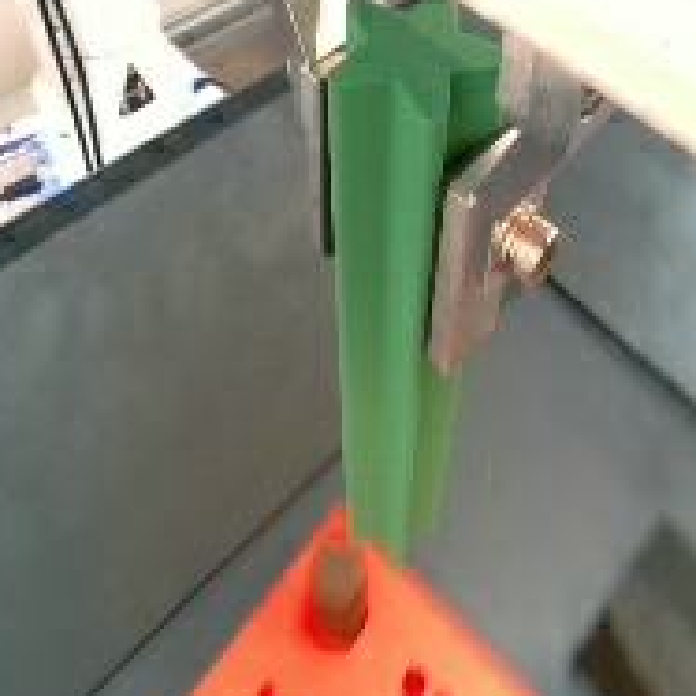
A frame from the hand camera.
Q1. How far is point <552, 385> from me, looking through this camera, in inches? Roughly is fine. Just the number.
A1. 21

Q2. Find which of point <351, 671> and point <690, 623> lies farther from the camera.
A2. point <690, 623>

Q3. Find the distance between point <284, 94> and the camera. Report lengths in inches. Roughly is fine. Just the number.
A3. 18

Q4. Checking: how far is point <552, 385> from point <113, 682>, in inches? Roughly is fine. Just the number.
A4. 16

